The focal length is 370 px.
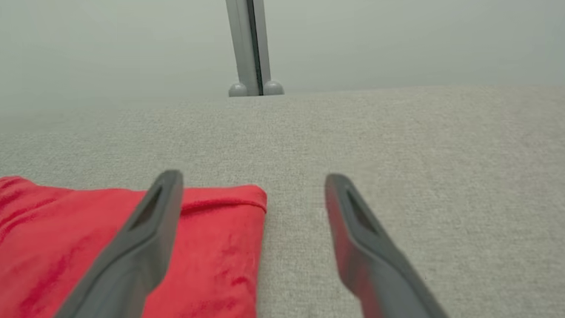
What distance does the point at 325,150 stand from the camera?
31.9 cm

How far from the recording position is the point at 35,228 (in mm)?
216

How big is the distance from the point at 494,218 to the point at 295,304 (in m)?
0.147

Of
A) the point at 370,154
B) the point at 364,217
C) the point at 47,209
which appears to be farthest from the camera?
the point at 370,154

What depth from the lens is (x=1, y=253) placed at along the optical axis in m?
0.205

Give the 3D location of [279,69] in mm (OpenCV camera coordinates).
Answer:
(-7, -173, 699)

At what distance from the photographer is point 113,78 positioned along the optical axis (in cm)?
72.4

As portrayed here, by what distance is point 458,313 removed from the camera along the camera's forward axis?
0.199 meters

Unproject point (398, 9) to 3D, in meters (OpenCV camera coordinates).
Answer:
(0.192, -0.251, 0.619)

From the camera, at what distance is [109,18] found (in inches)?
25.56

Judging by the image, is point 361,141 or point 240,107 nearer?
point 361,141

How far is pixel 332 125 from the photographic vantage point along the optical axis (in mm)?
355

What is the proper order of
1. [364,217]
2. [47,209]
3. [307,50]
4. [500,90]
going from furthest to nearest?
[307,50] → [500,90] → [47,209] → [364,217]

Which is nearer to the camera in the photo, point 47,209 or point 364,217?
point 364,217

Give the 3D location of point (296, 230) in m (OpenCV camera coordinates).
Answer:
(0.009, 0.049, 0.247)

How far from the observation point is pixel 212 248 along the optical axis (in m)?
0.199

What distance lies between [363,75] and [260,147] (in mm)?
429

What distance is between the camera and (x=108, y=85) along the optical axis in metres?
0.735

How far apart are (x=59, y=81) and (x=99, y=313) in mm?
829

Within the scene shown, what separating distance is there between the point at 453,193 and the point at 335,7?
45.4cm

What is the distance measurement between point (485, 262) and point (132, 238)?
21.5 cm

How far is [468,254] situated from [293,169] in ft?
0.450

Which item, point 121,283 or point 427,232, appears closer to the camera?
point 121,283
